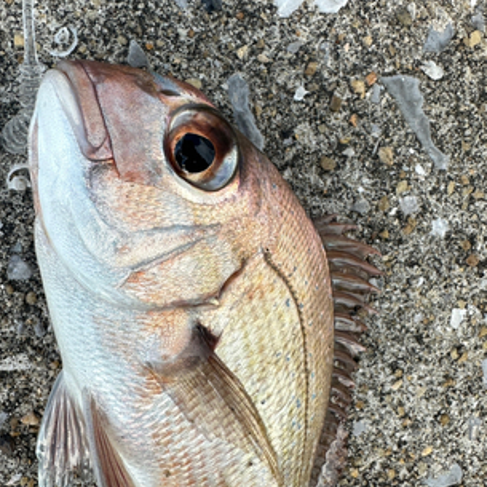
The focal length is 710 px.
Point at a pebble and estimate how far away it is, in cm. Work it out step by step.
Location: (414, 114)
Opposite edges: (395, 75), (443, 168)
Apparent size = √((443 − 395)² + (168 − 75)²) = 105 px
Real size ≈ 2.6 cm
Distance = focal length × real size / apparent size = 710 × 2.6 / 105 = 17.6 cm
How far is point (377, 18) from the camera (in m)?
0.171
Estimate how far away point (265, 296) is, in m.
0.128
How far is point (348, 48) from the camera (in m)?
0.170
